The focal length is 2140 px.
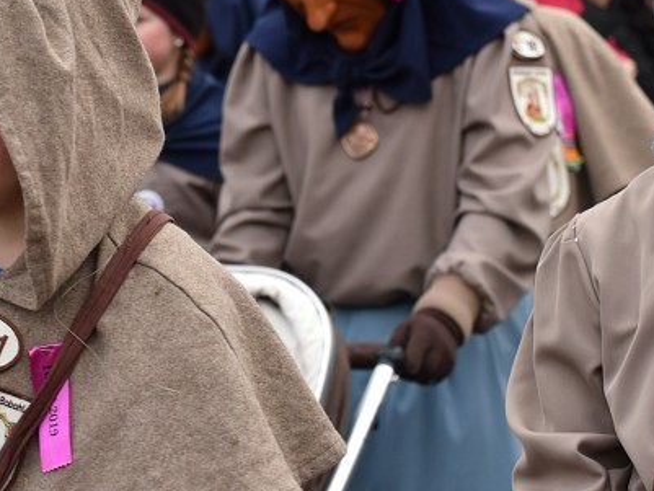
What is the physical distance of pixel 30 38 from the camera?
307 centimetres

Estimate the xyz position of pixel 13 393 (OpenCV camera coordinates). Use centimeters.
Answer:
(-46, 22, 316)

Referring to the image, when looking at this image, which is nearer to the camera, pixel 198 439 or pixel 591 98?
pixel 198 439

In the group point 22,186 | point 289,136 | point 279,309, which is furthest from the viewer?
point 289,136

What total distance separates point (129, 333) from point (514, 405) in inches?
29.8

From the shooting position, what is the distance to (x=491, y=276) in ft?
17.7

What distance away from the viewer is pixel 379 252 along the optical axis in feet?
18.6

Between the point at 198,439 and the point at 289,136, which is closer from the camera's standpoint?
the point at 198,439

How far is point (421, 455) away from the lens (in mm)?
5725

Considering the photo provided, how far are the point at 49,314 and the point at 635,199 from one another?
100cm

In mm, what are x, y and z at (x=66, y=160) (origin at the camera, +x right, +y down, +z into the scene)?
(-378, -123, 3106)

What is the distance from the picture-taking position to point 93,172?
125 inches

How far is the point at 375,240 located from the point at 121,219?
243 cm

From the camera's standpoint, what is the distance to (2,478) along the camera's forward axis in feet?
10.2

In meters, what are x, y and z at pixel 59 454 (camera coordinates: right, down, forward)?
(-0.39, 0.30, 3.12)

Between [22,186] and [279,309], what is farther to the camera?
[279,309]

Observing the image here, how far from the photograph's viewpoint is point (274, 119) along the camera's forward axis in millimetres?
5823

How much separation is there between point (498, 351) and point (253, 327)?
2.61 metres

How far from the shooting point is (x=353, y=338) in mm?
5716

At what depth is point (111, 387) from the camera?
3.14 metres

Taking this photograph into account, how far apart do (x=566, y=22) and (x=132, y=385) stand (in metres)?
3.26

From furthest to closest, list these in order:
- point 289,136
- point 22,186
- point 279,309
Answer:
point 289,136 → point 279,309 → point 22,186

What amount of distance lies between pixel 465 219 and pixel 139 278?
2.38 meters
